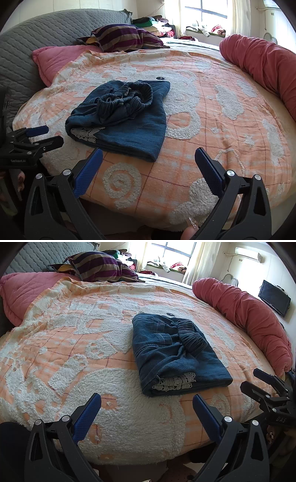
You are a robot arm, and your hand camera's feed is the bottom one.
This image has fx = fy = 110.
The scene depth at the orange-and-white blanket near x=83, y=334 is 9 in.
Of pixel x=152, y=399 and pixel x=187, y=288, the one with the larger depth is pixel x=187, y=288.
The distance from the camera to pixel x=122, y=459 is 5 in.
